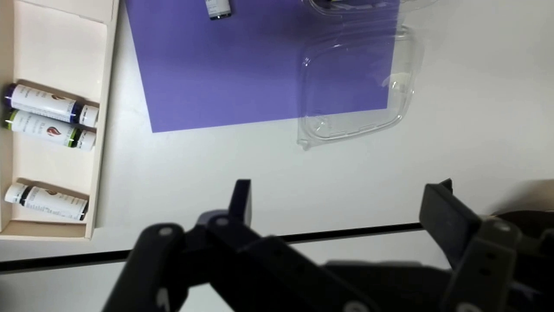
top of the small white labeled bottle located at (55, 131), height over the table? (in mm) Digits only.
22
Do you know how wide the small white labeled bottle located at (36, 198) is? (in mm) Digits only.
24
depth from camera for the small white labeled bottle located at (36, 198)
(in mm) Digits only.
351
